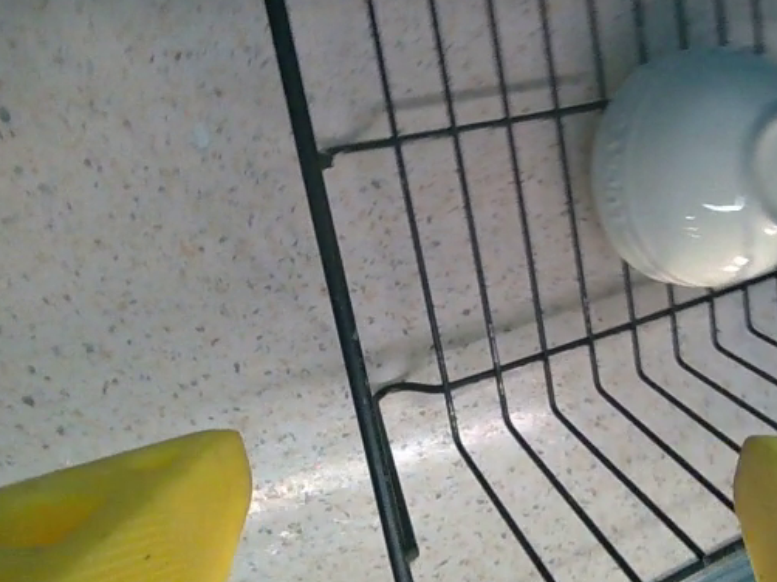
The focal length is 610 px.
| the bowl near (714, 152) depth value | 24 centimeters. |
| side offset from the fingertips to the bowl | Right 9 centimeters. |
